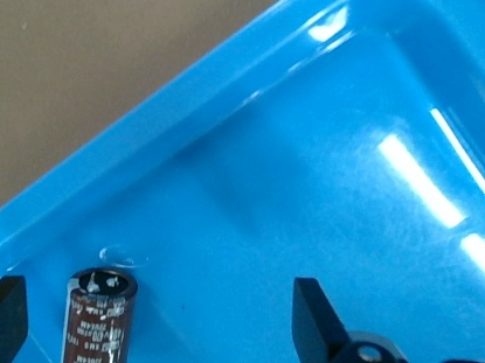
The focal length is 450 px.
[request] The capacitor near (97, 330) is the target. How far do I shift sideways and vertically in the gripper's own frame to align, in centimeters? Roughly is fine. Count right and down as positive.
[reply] (-3, 2)
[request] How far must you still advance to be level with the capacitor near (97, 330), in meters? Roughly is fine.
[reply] 0.02
